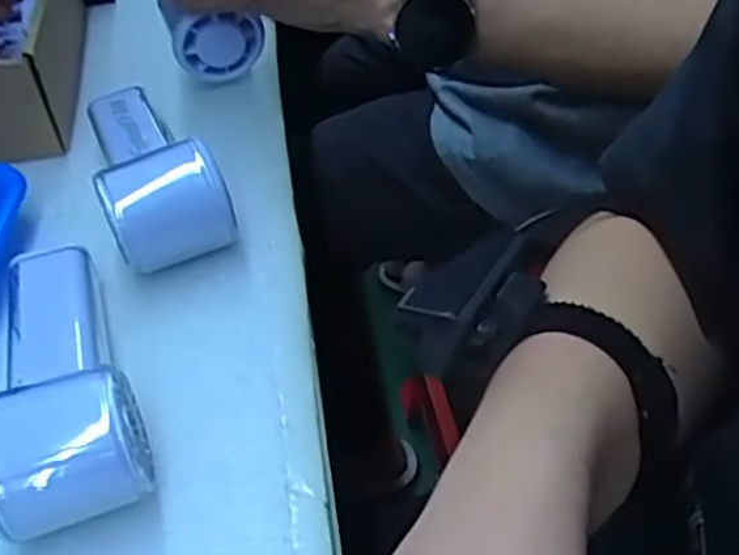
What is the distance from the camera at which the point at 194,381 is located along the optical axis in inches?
15.07

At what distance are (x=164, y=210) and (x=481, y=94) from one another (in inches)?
12.59

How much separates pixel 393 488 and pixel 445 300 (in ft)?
2.973

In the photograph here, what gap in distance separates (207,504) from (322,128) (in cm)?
48.4

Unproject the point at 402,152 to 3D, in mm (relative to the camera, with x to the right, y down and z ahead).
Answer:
(28, -107, 709)

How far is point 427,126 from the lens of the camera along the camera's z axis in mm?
700

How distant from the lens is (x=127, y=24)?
0.614 meters

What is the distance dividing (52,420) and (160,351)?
3.23 inches

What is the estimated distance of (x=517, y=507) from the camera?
0.213 m

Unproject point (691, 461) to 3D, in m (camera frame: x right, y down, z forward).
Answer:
(0.135, 0.077, 0.347)

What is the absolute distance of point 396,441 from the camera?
1158 millimetres

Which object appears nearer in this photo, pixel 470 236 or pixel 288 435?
pixel 288 435

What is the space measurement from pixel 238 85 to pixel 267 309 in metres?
0.201

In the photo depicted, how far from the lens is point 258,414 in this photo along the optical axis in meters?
0.369

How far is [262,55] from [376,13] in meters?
0.103

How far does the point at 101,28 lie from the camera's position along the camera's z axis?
0.660 meters

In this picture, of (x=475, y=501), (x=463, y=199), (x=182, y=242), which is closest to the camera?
(x=475, y=501)

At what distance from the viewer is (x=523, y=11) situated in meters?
0.443

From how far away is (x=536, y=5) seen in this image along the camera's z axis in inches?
17.54

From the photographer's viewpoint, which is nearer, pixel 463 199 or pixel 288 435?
pixel 288 435

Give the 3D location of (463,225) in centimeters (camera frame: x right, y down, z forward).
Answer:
(8.0, -4.4, 70.6)

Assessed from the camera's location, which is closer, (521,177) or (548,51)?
(548,51)

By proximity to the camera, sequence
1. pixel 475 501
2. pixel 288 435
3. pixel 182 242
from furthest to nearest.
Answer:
pixel 182 242
pixel 288 435
pixel 475 501
